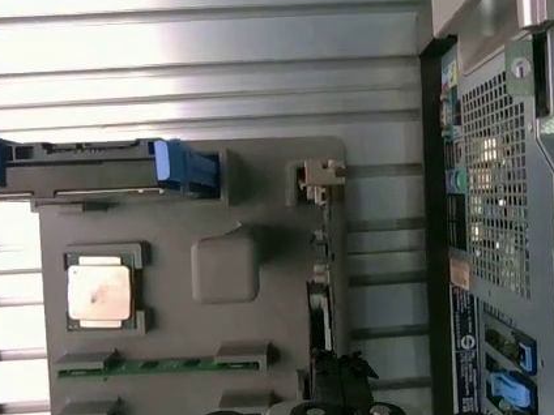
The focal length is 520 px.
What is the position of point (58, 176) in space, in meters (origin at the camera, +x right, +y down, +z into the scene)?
(-0.092, -0.013, 0.225)

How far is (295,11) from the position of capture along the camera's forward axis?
1.225 feet

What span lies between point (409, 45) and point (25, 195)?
273mm

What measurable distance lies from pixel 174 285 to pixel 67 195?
0.162 m

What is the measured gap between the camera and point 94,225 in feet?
1.228

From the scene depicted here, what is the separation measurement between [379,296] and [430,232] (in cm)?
6.1

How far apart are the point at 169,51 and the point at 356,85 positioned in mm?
137

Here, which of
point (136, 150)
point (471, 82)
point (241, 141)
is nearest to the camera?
point (136, 150)

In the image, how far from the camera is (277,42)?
37.5cm

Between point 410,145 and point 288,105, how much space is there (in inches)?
3.71

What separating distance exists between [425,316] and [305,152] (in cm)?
15.0

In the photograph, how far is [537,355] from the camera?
224 mm

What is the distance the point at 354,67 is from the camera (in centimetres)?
37.2

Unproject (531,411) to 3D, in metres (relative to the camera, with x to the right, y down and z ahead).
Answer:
(0.119, 0.096, 0.231)

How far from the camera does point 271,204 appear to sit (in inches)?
14.63

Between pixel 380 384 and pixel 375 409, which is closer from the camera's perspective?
pixel 375 409

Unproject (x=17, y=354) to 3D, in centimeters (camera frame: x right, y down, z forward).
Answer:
(-19.1, 10.9, 39.1)

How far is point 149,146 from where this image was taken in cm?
22.4

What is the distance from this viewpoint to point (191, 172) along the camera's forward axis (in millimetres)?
260

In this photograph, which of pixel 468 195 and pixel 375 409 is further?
pixel 468 195

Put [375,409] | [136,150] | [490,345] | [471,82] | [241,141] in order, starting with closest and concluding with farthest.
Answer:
[375,409], [136,150], [471,82], [490,345], [241,141]

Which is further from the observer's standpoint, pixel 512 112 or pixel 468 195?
pixel 468 195

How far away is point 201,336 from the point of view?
375 mm
